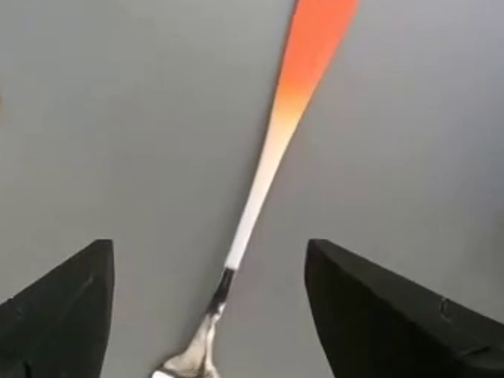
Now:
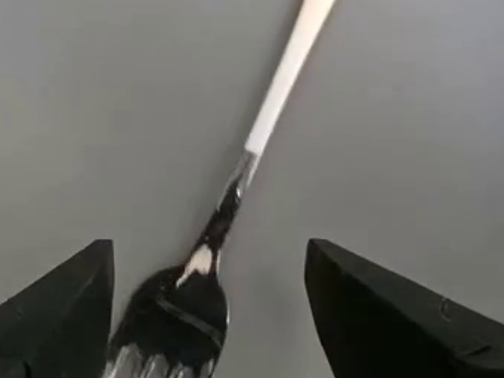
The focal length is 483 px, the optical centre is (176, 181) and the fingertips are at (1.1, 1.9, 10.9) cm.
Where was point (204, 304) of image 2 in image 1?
out of view
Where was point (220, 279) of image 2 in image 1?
[214, 359]
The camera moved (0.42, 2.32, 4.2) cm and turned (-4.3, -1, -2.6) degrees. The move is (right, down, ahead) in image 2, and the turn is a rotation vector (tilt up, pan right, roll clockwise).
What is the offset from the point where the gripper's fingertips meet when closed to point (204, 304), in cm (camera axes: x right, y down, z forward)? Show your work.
In image 1: out of view, so can't triangulate
Depth ≈ 12.7 cm
Right of the camera = (x - centre x) · depth / focal length = (204 - 176) · 12.7 / 483 = 0.7 cm
Down from the camera = (y - centre y) · depth / focal length = (304 - 181) · 12.7 / 483 = 3.2 cm
From the fingertips = (right, down, depth) - fingertips = (0.7, 3.2, 12.7) - (1.1, 1.9, 10.9) = (-0.4, 1.3, 1.8) cm
Between the fingers? no
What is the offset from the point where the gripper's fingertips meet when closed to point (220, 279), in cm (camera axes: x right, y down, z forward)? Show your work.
In image 1: (214, 359)
Lens distortion: small
With the camera's turn undone = (214, 359) rotated by (4.3, 1, 2.6) degrees = (214, 321)
Disparity in y = 321 - 279 = 42 px
Pixels from centre = 321 - 181 = 140 px
Depth = (focal length · move down - pixels from centre · move ahead) / disparity = (483 · 2.32 - 140 · 4.2) / 42 = (1120.56 - 588) / 42 = 532.56 / 42 = 12.7 cm
Right of the camera = (x - centre x) · depth / focal length = (220 - 176) · 12.7 / 483 = 1.2 cm
Down from the camera = (y - centre y) · depth / focal length = (279 - 181) · 12.7 / 483 = 2.6 cm
From the fingertips = (right, down, depth) - fingertips = (1.2, 2.6, 12.7) - (1.1, 1.9, 10.9) = (0.1, 0.7, 1.8) cm
Between the fingers? maybe
